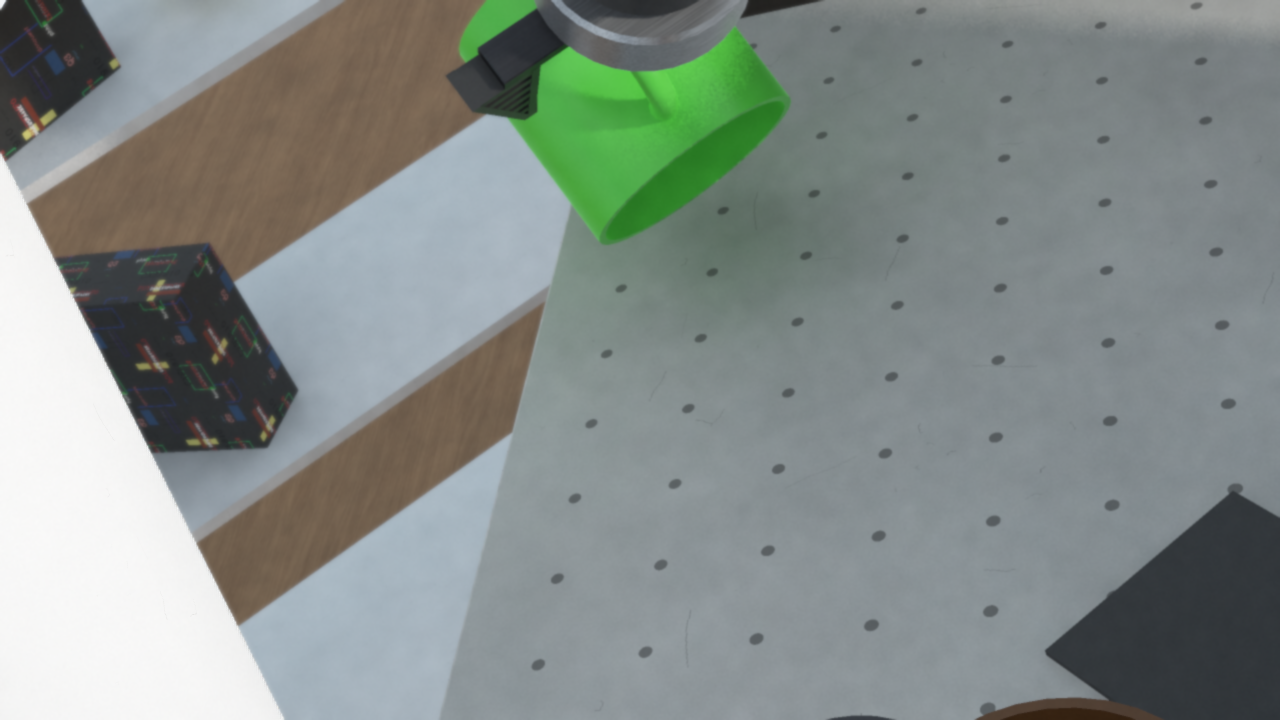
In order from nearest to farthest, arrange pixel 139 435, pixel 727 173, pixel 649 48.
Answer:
1. pixel 139 435
2. pixel 649 48
3. pixel 727 173

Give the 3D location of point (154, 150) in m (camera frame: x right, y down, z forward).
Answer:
(-0.584, -0.252, 2.630)

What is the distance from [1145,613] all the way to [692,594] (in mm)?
152

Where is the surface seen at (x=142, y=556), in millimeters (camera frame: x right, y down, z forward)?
(-81, 32, 355)

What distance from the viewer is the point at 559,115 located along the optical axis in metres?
0.791

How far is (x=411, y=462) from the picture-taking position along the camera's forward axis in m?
2.022

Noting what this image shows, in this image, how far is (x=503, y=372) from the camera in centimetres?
207.5

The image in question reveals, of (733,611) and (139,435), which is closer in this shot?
(139,435)

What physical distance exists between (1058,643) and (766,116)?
269mm

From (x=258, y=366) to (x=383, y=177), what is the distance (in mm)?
845

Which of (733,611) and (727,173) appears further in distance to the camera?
(727,173)

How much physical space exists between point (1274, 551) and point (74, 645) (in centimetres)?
41.5

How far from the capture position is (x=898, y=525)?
0.715 metres

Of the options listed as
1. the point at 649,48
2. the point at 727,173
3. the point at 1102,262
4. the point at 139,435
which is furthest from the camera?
the point at 727,173

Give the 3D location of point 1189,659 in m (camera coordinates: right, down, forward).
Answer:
(0.159, 0.087, 0.633)

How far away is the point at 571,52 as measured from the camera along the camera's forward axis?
0.784 meters

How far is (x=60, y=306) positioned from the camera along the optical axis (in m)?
0.347

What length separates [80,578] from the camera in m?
0.344

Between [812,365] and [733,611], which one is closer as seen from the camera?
[733,611]

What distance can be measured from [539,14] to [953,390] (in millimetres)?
192

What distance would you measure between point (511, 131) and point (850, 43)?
2.917 feet

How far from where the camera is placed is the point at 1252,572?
649mm

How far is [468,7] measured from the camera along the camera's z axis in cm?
262.6
